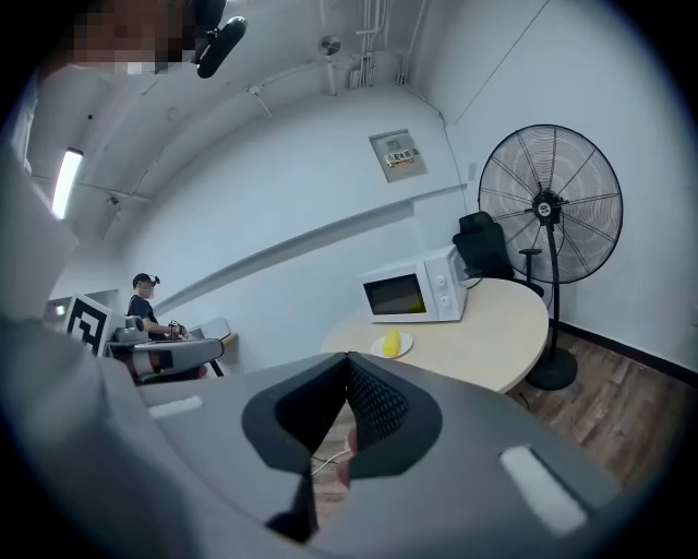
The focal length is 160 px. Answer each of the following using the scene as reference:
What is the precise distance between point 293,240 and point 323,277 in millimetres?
503

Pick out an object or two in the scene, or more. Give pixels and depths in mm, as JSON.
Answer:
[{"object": "microwave", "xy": [411, 292], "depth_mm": 633}, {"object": "corn cob", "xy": [392, 342], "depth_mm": 532}]

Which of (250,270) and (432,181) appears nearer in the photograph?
(432,181)

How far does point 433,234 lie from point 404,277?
116.0cm

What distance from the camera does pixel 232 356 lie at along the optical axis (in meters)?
1.782

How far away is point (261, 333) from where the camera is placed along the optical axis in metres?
1.745

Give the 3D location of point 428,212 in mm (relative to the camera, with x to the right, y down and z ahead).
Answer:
(793, -600, 1504)

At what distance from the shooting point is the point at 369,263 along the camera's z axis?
5.450 ft

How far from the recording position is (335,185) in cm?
146.7

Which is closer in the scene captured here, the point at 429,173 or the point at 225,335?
the point at 429,173

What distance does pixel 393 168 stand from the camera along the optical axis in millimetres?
1463

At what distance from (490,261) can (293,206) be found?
6.330ft

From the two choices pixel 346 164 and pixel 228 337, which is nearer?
pixel 346 164

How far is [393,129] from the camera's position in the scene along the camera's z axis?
1399 millimetres

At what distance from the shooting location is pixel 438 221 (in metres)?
1.500

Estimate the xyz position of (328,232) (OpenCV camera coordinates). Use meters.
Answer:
(-0.208, -0.414, 1.657)

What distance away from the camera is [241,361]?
178.2cm

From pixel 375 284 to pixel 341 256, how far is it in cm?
97.3
